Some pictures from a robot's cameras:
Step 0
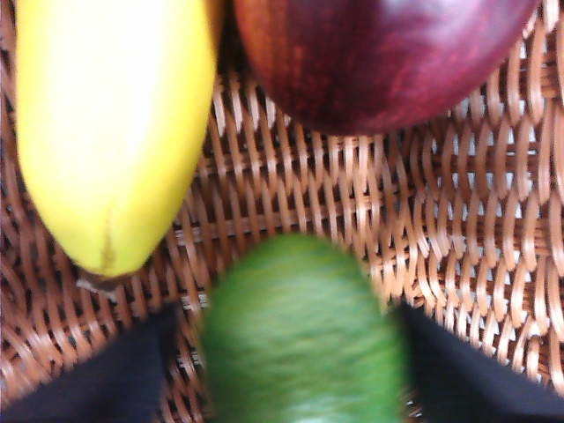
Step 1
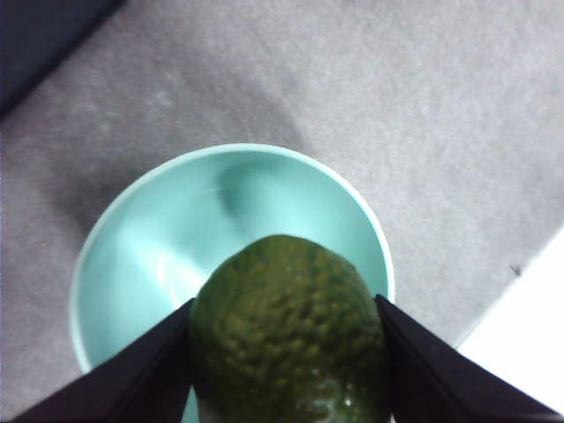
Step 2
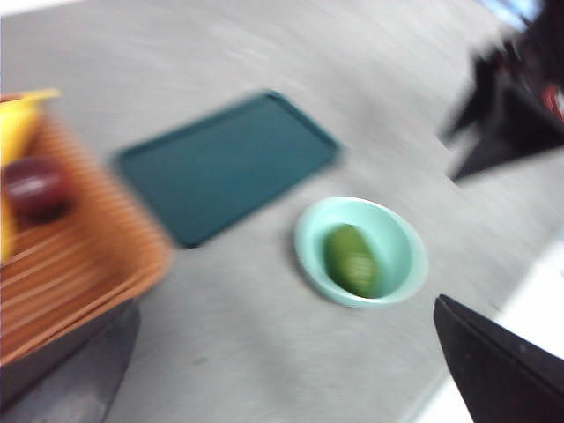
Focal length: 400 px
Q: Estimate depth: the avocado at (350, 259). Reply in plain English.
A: I'd estimate 40.2 cm.
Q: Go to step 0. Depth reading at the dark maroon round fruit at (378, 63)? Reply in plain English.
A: It's roughly 7.5 cm from the lens.
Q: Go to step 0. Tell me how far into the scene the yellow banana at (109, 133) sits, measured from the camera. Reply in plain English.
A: Close to 8.4 cm.
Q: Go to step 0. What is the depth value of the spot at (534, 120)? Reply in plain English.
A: Roughly 10.4 cm.
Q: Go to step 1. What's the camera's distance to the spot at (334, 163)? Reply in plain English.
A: Around 21.0 cm.
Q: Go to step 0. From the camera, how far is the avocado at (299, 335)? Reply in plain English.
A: Somewhere near 8.9 cm.
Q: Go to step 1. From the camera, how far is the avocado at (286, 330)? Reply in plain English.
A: 8.4 cm, roughly.
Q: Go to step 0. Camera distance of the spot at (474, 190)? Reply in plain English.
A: 12.1 cm from the camera.
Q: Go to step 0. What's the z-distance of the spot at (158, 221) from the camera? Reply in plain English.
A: It's 10.3 cm away.
